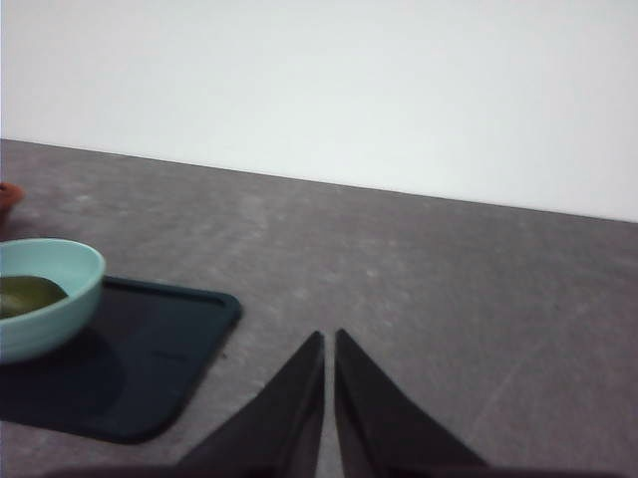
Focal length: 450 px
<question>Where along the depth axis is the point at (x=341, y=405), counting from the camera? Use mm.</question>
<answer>Approximately 104 mm.</answer>
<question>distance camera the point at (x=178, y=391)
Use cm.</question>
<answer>30.9 cm.</answer>
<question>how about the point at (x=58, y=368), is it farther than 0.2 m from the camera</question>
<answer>Yes</answer>
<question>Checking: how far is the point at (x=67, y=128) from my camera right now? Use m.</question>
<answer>That's 0.800 m.</answer>
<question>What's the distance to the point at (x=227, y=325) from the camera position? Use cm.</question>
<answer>Somewhere near 37.8 cm.</answer>
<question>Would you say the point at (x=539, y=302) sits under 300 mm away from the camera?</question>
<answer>No</answer>
